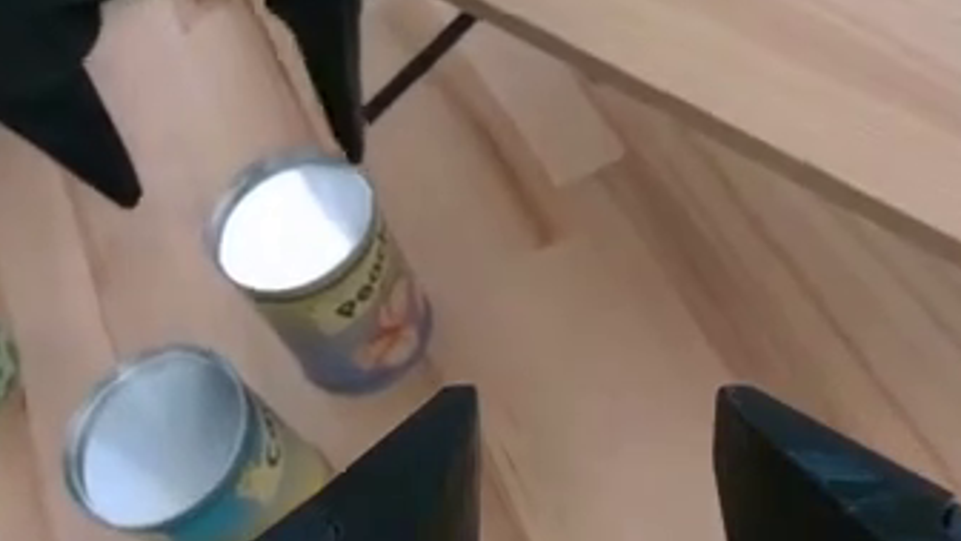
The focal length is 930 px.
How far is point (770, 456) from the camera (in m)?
0.087
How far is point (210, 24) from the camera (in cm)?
57.2
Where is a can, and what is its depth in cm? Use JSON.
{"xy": [304, 244], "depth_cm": 35.7}
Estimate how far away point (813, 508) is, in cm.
7.7
